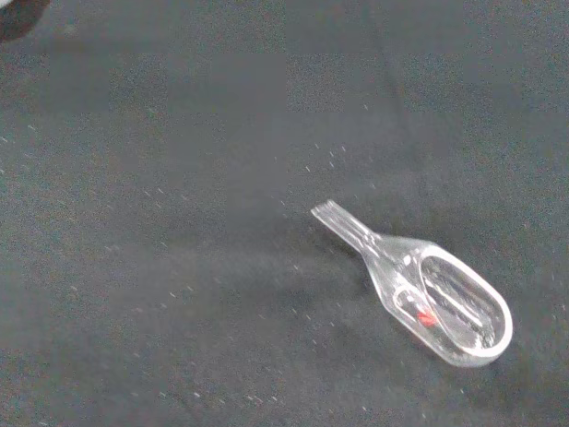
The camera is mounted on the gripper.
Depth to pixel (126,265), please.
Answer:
27 cm
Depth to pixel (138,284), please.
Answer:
27 cm
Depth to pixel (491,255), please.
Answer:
30 cm
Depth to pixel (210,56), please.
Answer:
41 cm
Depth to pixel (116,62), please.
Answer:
40 cm
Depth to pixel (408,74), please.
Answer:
42 cm
